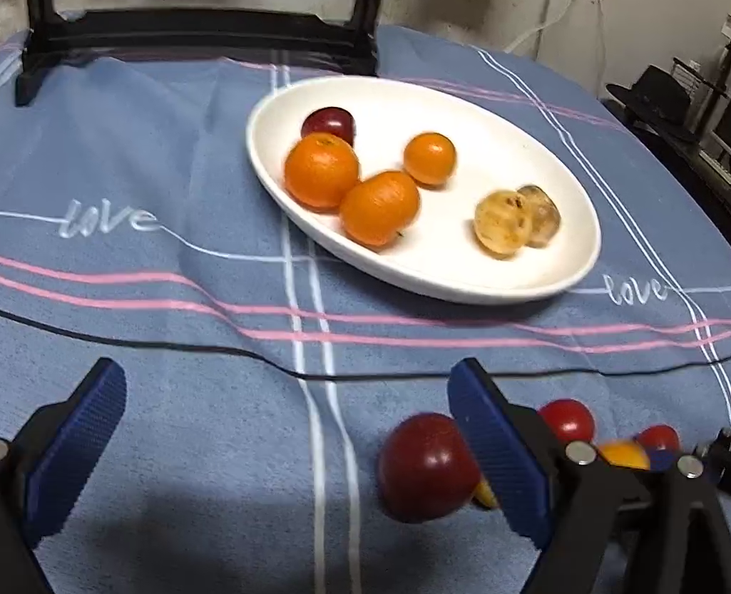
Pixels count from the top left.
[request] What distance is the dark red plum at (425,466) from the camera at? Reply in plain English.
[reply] From where the picture was taken, the dark red plum at (425,466) is about 145 mm away.
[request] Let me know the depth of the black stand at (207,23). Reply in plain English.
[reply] From the viewpoint of this photo, the black stand at (207,23) is 349 mm away.
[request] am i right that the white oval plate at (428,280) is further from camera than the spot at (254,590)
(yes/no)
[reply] yes
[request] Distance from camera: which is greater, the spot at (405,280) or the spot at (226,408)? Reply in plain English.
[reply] Comparing the spot at (226,408) and the spot at (405,280), the more distant object is the spot at (405,280).
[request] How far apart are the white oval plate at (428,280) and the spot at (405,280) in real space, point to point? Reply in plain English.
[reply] The real-world distance between the white oval plate at (428,280) and the spot at (405,280) is approximately 12 mm.
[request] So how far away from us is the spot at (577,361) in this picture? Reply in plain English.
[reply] In camera coordinates, the spot at (577,361) has a depth of 233 mm.
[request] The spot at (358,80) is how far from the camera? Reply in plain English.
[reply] The distance between the lens and the spot at (358,80) is 349 mm.
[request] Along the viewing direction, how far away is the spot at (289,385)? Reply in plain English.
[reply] From the viewpoint of this photo, the spot at (289,385) is 182 mm away.
